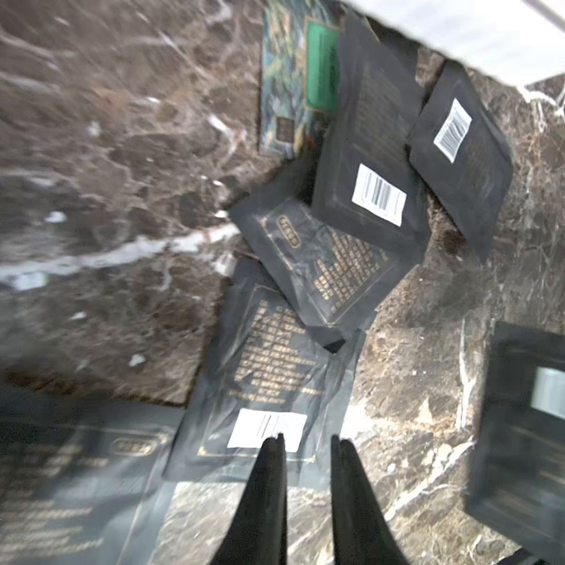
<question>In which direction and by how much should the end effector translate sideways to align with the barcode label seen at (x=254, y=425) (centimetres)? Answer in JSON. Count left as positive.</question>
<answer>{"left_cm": 2.8}</answer>
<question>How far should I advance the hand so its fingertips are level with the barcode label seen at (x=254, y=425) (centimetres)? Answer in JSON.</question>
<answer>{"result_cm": 3.6}</answer>
